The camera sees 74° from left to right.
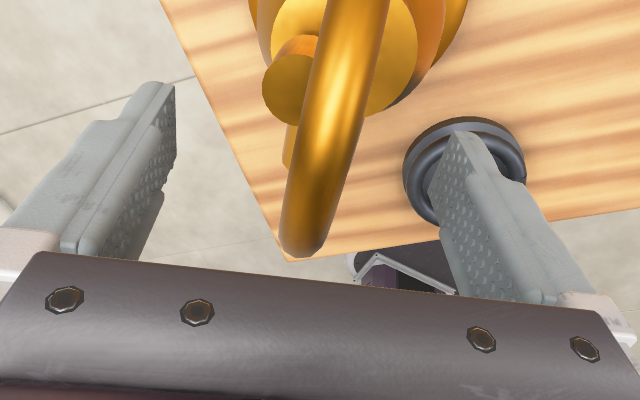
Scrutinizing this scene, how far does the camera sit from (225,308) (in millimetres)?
62

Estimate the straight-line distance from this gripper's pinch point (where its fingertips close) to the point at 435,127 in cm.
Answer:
25.5

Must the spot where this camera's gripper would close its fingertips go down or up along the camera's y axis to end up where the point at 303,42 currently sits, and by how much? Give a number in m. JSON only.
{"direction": "up", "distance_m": 0.039}

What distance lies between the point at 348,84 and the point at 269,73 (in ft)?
0.208

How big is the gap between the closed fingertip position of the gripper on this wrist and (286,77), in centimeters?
2.6

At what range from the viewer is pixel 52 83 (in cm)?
123.0

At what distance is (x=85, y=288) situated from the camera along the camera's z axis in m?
0.060

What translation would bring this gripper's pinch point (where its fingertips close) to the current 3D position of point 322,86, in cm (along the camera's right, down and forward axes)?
(0.3, -0.6, -5.2)

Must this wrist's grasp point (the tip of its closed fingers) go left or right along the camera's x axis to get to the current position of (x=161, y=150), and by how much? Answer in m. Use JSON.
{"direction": "left", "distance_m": 0.045}

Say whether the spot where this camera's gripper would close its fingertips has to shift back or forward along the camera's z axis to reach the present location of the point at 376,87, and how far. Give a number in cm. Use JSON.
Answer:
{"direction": "forward", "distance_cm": 5.8}

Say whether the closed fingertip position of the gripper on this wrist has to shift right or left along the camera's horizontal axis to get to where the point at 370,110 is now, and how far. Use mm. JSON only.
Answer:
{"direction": "right", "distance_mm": 29}

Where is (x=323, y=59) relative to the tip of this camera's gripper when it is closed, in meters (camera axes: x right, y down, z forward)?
(0.003, -0.013, -0.052)

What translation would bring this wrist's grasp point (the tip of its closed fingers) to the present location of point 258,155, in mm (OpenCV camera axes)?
(-59, -24, 273)

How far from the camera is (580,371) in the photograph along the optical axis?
0.065 meters

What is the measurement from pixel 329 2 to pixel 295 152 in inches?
1.47

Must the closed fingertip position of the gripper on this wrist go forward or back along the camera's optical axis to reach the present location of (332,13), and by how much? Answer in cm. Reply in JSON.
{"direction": "back", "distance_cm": 5.1}

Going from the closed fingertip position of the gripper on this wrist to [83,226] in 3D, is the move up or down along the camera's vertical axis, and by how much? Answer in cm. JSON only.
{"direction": "down", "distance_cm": 2.6}

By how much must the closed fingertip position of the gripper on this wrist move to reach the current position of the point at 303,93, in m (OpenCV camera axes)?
(-0.004, -0.019, 0.005)

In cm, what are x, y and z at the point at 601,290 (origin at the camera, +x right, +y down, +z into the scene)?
(97.6, 31.4, 147.1)
